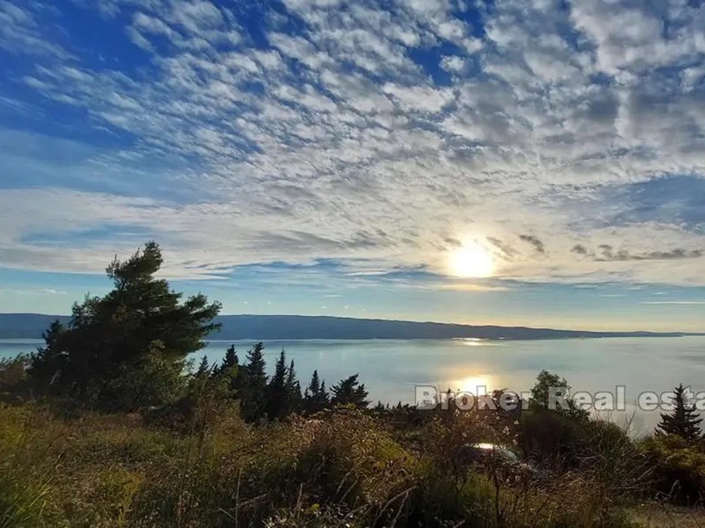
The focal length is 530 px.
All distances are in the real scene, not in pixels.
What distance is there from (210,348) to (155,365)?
6.11 metres

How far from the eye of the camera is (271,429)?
472 centimetres

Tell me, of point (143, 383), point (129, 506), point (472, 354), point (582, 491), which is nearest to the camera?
point (129, 506)

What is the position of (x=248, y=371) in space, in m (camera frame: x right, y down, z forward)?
(-6.66, 6.88, 34.00)

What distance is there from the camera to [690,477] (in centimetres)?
749

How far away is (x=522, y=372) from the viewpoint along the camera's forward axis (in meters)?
41.3

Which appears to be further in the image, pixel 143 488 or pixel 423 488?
pixel 423 488

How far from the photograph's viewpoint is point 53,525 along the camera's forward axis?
8.93 feet

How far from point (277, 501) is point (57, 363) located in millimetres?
16811

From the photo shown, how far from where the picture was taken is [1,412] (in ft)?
13.7

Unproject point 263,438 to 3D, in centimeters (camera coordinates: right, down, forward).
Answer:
(-70, 138, 420)

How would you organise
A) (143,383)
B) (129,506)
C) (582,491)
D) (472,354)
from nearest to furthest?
(129,506) → (582,491) → (143,383) → (472,354)

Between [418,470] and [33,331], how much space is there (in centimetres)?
2990

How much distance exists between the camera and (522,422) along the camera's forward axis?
30.7ft

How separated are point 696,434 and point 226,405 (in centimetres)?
1528

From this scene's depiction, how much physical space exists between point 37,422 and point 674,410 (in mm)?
19637

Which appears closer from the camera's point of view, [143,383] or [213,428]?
[213,428]

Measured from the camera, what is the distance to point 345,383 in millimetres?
28804

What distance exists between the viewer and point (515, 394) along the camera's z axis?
10.6 meters

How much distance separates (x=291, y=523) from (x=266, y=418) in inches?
127

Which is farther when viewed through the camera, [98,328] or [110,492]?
[98,328]

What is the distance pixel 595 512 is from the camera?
3804 mm

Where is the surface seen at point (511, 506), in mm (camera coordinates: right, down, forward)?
(1183, 1814, 3933)
